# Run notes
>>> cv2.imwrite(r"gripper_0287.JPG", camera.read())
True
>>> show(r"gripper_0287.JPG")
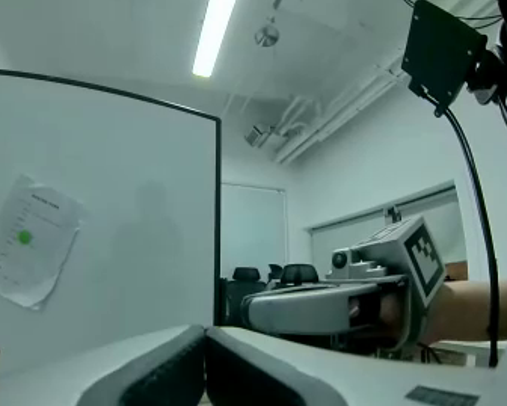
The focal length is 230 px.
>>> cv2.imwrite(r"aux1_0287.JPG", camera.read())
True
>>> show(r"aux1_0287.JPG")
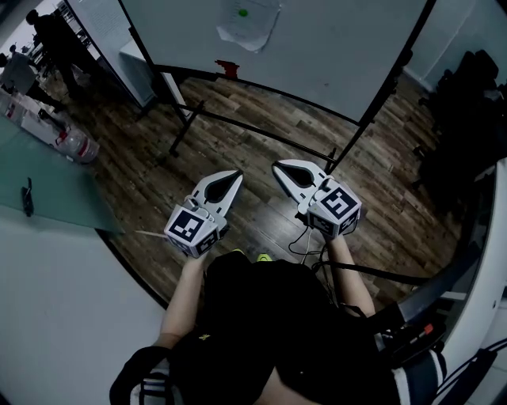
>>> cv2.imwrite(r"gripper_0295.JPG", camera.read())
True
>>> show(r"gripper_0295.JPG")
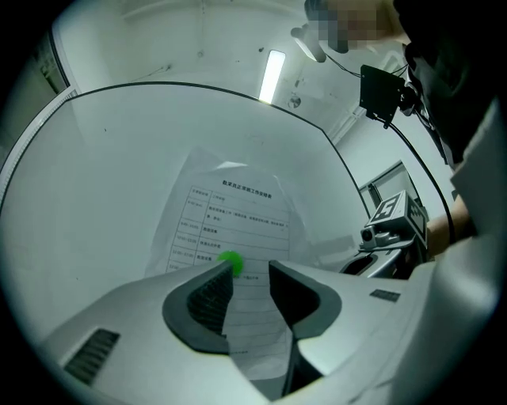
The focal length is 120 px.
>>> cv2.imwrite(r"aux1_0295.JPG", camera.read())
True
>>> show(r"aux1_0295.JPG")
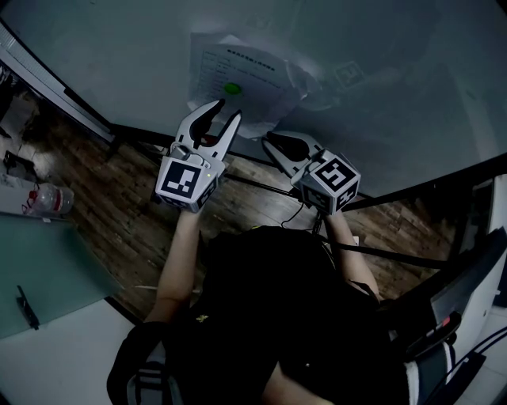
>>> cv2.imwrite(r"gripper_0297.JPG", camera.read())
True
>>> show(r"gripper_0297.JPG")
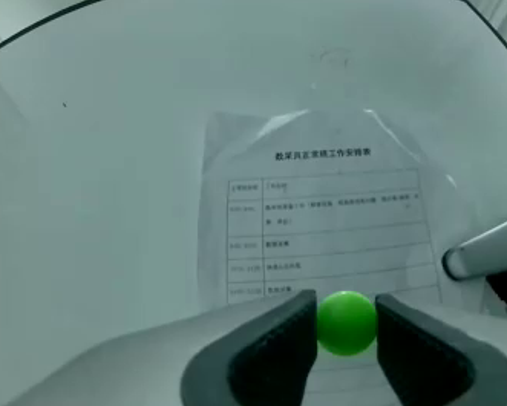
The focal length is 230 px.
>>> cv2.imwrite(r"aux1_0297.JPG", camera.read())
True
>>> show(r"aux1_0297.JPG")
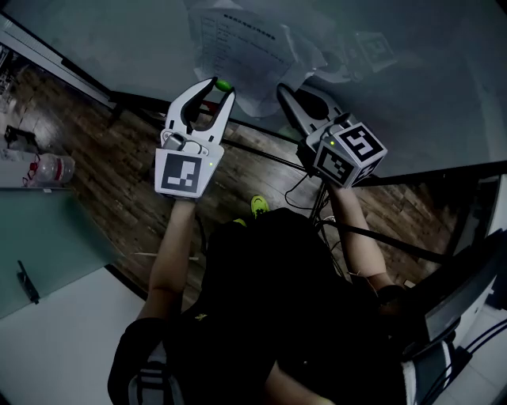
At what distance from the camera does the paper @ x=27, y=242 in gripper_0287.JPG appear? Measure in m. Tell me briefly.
About 0.36 m.
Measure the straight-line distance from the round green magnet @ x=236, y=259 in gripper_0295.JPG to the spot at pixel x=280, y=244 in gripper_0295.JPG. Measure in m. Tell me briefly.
Around 0.07 m, point to point.
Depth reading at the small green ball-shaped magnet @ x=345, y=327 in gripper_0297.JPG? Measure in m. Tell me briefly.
About 0.11 m from the camera.
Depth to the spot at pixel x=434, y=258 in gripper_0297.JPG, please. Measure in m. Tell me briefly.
Around 0.15 m.
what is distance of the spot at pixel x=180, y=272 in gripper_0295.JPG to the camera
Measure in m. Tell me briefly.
Somewhere near 0.07 m.
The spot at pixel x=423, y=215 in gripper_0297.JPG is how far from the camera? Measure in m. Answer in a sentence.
I'd say 0.16 m.
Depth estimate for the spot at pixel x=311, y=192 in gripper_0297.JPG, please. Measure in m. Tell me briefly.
Close to 0.18 m.
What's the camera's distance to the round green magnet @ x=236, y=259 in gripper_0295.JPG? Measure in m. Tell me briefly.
Roughly 0.13 m from the viewpoint.
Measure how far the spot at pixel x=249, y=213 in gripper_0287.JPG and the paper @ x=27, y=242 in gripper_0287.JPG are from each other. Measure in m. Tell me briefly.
About 2.95 m.
